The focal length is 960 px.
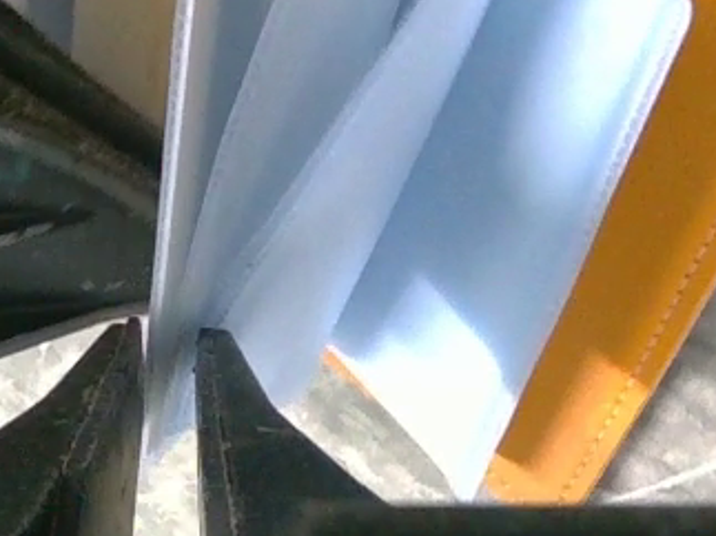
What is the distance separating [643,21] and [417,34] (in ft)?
0.094

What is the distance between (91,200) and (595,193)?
71 mm

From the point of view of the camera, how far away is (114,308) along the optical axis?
0.491 ft

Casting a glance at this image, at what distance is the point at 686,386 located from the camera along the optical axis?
15.5cm

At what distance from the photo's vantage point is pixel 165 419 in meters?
0.142

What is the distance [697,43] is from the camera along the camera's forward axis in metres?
0.126

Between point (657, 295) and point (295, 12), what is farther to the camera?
point (657, 295)

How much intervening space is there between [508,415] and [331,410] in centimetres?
6.0

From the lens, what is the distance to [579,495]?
167 millimetres

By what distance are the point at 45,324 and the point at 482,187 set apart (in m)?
0.072

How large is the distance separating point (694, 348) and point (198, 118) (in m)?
0.083

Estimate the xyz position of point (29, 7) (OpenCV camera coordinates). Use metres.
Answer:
(-0.066, -0.053, 0.184)

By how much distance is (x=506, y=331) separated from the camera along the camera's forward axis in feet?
0.506

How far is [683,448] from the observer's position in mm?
160

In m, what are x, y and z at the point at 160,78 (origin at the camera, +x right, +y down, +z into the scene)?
(-0.037, -0.035, 0.173)

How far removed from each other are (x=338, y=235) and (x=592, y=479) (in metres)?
0.057

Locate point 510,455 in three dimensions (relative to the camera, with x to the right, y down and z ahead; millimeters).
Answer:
(25, 32, 173)

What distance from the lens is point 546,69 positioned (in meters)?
0.134

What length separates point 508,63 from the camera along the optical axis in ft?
0.454
